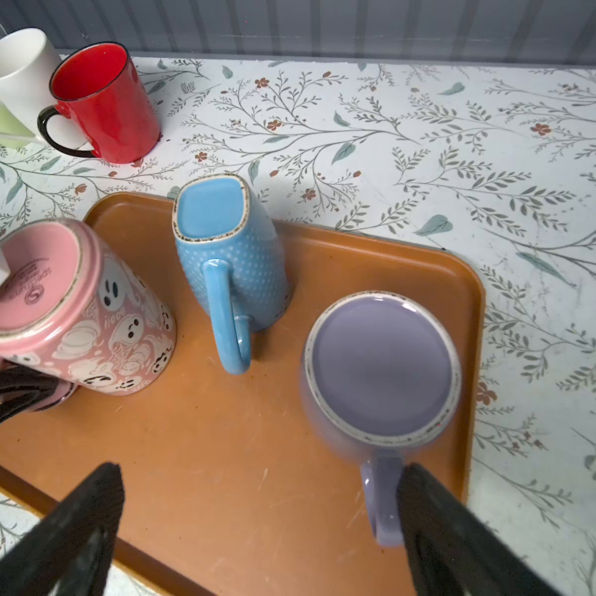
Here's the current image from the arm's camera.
The side of the image the orange tray @ (246, 516) must move toward to reach the pink mug @ (74, 319) is the left.
The side of the image the red mug @ (120, 102) must move toward to reach the purple mug @ (382, 363) is the right.
Compared with the pink mug @ (74, 319), the blue mug @ (229, 247) sits to the right in the photo.
Vertical direction in the photo, the purple mug @ (382, 363) to the orange tray @ (246, 516): down.
